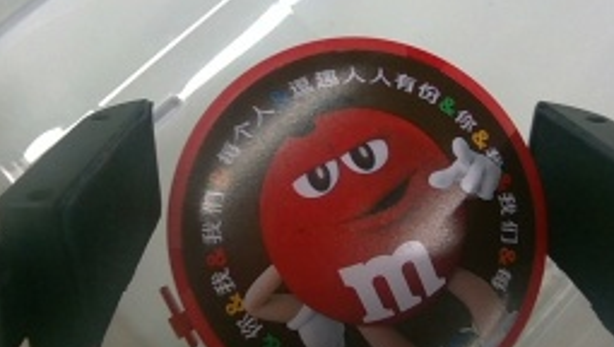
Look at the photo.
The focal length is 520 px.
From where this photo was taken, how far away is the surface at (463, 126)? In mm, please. approx. 85 millimetres
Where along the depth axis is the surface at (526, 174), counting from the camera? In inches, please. approx. 3.4 inches
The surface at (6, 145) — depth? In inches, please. approx. 6.2 inches
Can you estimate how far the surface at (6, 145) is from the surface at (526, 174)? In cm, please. approx. 14.8 centimetres
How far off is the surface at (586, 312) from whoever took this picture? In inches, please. approx. 6.8 inches
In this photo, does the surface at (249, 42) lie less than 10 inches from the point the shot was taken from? yep
